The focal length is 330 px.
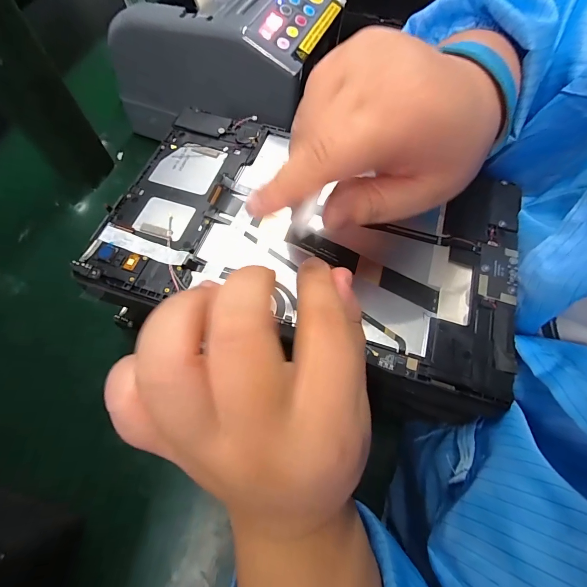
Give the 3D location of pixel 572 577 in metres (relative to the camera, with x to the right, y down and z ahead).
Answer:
(0.086, 0.087, 0.101)

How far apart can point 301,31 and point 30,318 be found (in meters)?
0.319

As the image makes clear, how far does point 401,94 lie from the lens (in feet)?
0.378

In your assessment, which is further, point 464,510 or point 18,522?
point 18,522

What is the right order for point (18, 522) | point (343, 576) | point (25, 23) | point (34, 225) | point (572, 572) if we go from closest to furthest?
point (572, 572)
point (343, 576)
point (18, 522)
point (25, 23)
point (34, 225)

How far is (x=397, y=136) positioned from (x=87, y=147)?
0.323m

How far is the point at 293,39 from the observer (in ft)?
0.815

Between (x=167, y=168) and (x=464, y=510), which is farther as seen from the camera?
(x=167, y=168)

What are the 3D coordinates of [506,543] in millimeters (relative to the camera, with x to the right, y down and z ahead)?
(76, 89, 117)

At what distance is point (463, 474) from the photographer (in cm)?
16.4

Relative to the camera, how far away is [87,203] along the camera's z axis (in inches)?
13.19

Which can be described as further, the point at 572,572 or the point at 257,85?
the point at 257,85

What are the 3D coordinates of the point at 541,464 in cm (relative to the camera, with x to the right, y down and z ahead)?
(9.1, 6.3, 12.1)

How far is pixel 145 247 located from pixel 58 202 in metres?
0.221

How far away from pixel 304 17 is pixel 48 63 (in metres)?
0.208

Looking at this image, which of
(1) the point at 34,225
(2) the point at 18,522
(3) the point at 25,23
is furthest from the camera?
(1) the point at 34,225

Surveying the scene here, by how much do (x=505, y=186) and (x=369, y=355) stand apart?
0.487ft

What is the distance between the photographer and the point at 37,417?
28.2 centimetres

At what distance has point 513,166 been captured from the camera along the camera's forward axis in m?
0.233

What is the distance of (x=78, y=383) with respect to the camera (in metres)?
0.324

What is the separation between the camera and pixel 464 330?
0.552 ft

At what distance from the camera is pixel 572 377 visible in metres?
0.139

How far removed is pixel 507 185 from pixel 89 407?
0.387m
